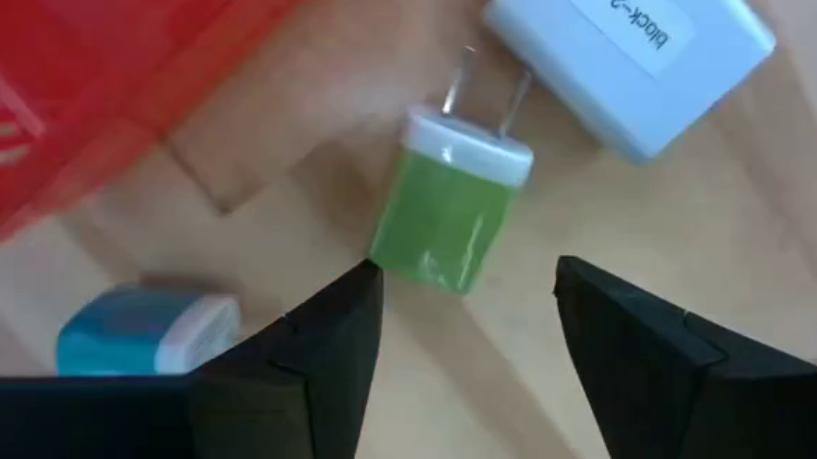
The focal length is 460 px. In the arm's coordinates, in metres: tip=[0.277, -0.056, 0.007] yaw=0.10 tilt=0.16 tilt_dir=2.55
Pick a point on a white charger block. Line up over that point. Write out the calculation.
White charger block: pixel (627, 41)
Going straight down, the gripper lands at: (482, 271)
Offset right in the picture ~ 0.029 m
Offset up in the picture ~ 0.054 m
Picture right, in the arm's axes = (cos(yaw), sin(yaw)) = (cos(0.10), sin(0.10)) = (0.995, 0.100)
Picture up, in the arm's axes = (-sin(yaw), cos(yaw)) = (-0.100, 0.995)
Move = offset right * picture right + offset up * picture up = 0.029 * (0.995, 0.100) + 0.054 * (-0.100, 0.995) = (0.023, 0.057) m
New position = tip + move = (0.277, -0.056) + (0.023, 0.057) = (0.300, 0.001) m
Length of the move = sqrt(0.023**2 + 0.057**2) = 0.061 m
Lined up before moving (within 0.02 m)? 0.061 >= 0.02, so no
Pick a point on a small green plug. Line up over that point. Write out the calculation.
Small green plug: pixel (460, 208)
Going straight down, the gripper lands at: (482, 271)
Offset right in the picture ~ -0.006 m
Offset up in the picture ~ 0.018 m
Picture right, in the arm's axes = (cos(yaw), sin(yaw)) = (cos(0.10), sin(0.10)) = (0.995, 0.100)
Picture up, in the arm's axes = (-sin(yaw), cos(yaw)) = (-0.100, 0.995)
Move = offset right * picture right + offset up * picture up = -0.006 * (0.995, 0.100) + 0.018 * (-0.100, 0.995) = (-0.008, 0.017) m
New position = tip + move = (0.277, -0.056) + (-0.008, 0.017) = (0.269, -0.039) m
Length of the move = sqrt((-0.008)**2 + 0.017**2) = 0.019 m
Lined up before moving (within 0.02 m)? 0.019 < 0.02, so yes
